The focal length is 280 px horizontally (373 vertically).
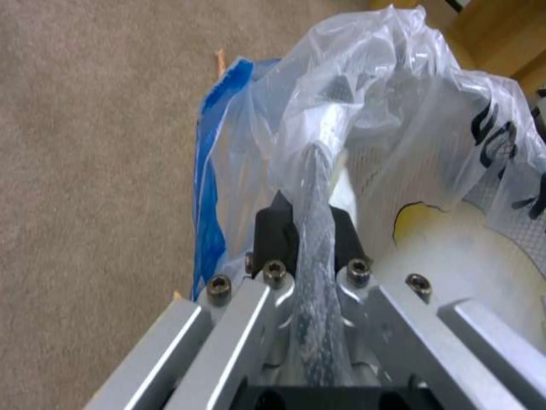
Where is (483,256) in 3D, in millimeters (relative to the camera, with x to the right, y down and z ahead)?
(149, 27, 198)

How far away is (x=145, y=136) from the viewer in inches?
17.44

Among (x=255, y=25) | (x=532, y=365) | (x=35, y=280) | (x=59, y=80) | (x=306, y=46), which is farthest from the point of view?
(x=255, y=25)

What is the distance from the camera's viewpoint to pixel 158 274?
1.295 ft

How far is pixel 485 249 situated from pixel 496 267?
0.47 inches

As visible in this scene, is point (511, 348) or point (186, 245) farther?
point (186, 245)

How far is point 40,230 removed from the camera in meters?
0.342

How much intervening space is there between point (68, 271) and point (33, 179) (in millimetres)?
103

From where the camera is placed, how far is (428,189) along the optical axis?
199mm

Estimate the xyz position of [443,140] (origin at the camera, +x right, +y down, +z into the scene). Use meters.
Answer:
(0.110, -0.033, 0.182)

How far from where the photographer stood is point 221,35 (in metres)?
0.589

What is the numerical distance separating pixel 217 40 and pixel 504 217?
1.806 ft

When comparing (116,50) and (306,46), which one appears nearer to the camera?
(306,46)

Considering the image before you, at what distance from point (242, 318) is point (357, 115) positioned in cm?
10.1

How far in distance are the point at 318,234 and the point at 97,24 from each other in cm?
53.1

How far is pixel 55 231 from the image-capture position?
0.349 metres

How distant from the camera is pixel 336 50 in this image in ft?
0.480

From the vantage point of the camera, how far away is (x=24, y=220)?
1.106ft

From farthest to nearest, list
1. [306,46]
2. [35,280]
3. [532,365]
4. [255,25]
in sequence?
[255,25], [35,280], [306,46], [532,365]

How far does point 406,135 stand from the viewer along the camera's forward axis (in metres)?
0.177

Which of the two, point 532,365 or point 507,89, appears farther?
point 507,89

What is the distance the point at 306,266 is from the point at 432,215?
0.149 m

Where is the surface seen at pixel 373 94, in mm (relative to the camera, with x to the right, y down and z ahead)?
(53, -46, 150)
